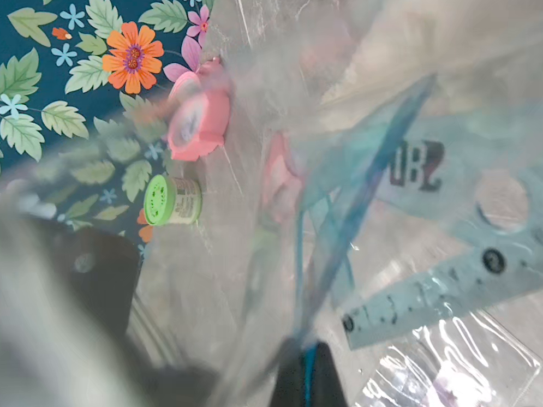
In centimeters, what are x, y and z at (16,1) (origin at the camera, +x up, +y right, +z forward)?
(25.2, -33.7, 48.3)

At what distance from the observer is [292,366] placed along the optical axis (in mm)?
87

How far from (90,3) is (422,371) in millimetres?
600

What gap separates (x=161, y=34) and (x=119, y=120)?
0.502ft

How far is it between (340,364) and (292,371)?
0.28m

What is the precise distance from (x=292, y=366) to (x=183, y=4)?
0.64 meters

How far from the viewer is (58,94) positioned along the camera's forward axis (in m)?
0.56

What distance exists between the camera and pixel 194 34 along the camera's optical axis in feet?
2.07

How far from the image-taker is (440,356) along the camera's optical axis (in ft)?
0.91

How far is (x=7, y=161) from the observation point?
1.830 ft

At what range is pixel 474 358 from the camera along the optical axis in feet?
0.85

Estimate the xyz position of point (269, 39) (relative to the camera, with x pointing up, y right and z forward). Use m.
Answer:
(0.195, -0.001, 0.446)

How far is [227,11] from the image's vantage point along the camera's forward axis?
52.3cm

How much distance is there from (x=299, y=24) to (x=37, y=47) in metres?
0.38

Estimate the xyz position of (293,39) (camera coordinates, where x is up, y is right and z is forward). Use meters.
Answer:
(0.183, 0.027, 0.414)

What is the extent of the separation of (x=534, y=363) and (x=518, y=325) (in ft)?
0.07

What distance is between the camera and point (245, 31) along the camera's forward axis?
0.49 meters

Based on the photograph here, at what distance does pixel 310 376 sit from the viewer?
84mm
